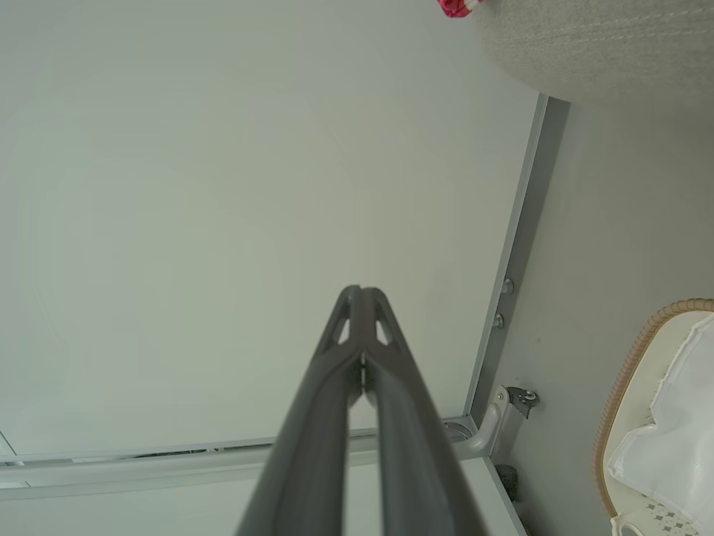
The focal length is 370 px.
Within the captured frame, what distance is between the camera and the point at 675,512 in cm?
40.0

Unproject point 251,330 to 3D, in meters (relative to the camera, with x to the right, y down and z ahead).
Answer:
(-0.226, 0.134, 0.780)

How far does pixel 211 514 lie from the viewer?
0.75m

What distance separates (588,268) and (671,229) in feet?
0.54

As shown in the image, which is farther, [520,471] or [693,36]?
[520,471]

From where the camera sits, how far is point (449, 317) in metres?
0.84

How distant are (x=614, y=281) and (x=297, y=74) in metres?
0.60

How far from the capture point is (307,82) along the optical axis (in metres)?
0.58

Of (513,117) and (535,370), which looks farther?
(535,370)

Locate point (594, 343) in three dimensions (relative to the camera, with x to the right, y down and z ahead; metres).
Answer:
(0.412, 0.131, 0.632)

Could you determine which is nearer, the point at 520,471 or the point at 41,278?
the point at 41,278

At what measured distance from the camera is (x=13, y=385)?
0.76 meters

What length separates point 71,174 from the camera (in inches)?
22.91

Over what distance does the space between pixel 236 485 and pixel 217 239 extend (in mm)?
553

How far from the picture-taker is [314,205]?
0.67 m

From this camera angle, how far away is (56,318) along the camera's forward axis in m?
0.70

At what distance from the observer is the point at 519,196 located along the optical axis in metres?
0.71

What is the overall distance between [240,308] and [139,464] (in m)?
0.45

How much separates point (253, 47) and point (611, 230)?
2.071ft

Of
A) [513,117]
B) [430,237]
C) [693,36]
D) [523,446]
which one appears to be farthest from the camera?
[523,446]

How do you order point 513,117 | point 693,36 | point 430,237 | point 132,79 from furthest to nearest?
1. point 430,237
2. point 513,117
3. point 132,79
4. point 693,36

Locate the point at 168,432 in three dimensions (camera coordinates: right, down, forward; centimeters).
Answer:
(-47.4, 41.5, 89.8)

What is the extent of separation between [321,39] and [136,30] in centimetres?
27.3
